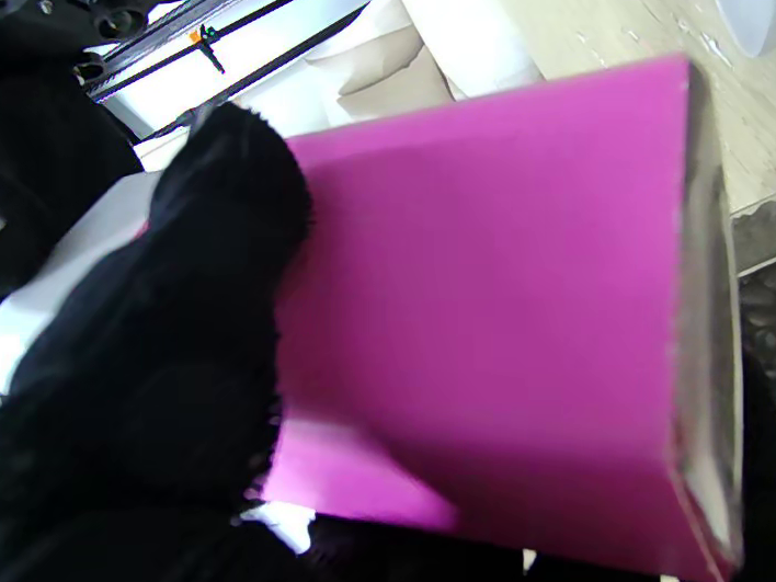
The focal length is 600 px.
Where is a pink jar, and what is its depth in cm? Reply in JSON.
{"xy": [481, 317], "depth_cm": 8.1}
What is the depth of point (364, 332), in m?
0.088
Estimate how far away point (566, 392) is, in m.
0.073
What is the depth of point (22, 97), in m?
0.197
